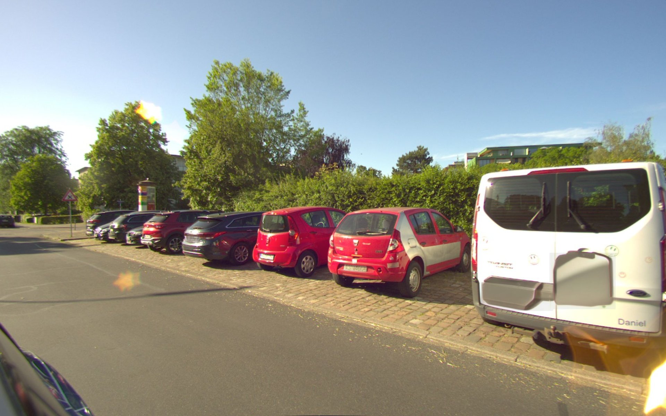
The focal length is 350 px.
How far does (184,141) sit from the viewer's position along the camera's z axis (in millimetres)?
25373

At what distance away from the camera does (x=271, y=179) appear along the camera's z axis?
783 inches

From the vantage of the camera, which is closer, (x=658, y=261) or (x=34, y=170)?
(x=658, y=261)

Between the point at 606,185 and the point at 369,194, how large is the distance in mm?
10556

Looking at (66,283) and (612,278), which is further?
(66,283)

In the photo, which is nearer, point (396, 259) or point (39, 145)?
point (396, 259)

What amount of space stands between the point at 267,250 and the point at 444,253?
3.86m

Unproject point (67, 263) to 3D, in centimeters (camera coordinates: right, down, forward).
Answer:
(-832, 177, 1107)

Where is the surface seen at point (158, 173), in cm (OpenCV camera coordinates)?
(-2473, -472, 5043)

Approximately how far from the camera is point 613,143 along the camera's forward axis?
49.2 metres

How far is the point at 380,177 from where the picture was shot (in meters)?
13.2

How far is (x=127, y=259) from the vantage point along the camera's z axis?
12.1 metres

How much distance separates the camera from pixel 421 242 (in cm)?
622

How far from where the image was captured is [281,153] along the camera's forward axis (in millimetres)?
20630

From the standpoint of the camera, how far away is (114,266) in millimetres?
10439

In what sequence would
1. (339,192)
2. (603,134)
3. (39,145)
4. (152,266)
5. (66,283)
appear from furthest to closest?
(39,145) → (603,134) → (339,192) → (152,266) → (66,283)

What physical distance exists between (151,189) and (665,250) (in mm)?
34621

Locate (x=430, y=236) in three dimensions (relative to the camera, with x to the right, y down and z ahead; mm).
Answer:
(1928, 554, 6520)

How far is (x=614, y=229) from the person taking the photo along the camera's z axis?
316 cm

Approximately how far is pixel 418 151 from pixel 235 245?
6050 cm

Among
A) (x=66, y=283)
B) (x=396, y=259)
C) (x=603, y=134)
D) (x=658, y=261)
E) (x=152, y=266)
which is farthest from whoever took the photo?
(x=603, y=134)

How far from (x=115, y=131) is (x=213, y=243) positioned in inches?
1970

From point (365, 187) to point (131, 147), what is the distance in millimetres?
45978
